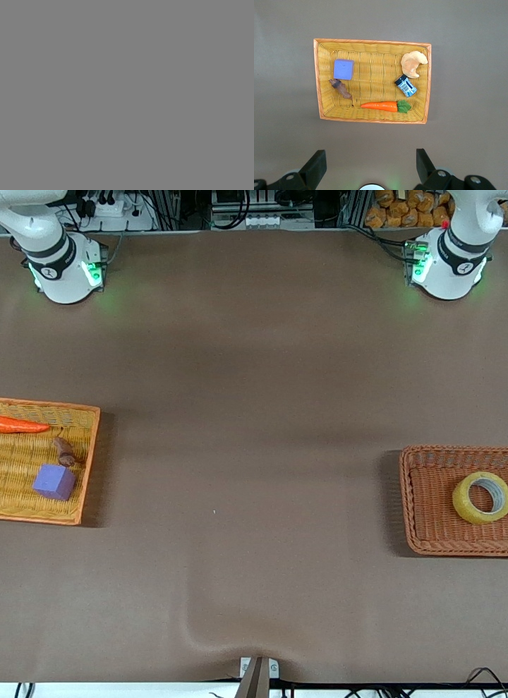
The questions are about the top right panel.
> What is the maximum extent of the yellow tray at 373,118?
0.393m
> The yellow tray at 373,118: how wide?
0.280m
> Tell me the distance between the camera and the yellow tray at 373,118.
0.562m
